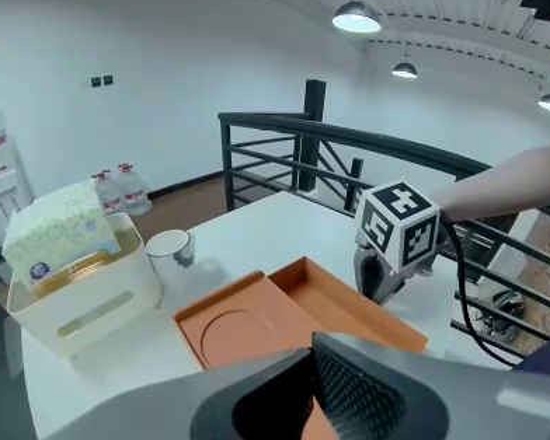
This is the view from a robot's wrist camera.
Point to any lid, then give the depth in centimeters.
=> (237, 334), 23 cm
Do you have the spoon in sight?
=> no
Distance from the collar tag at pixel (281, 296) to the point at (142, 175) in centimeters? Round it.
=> not in frame
